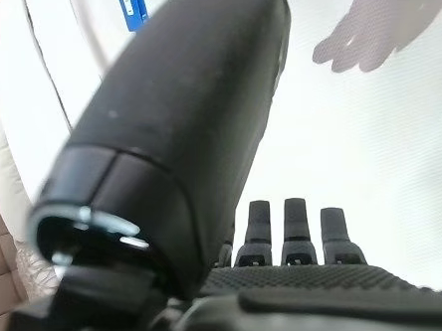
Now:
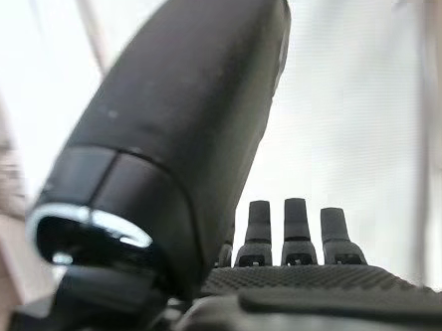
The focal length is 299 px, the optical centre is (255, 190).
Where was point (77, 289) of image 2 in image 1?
on the gripper
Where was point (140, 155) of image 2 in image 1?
on the gripper
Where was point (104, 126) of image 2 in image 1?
on the gripper
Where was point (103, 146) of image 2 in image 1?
on the gripper
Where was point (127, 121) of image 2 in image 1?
on the gripper
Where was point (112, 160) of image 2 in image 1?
on the gripper
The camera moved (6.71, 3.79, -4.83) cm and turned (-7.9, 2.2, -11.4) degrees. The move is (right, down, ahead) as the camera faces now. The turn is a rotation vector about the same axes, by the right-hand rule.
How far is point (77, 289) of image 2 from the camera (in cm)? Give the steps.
In image 1: it moves with the camera, so can't triangulate
Depth by eye ≈ 5.5 cm
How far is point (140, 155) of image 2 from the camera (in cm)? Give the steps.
In image 1: it moves with the camera, so can't triangulate
Depth by eye ≈ 5.4 cm
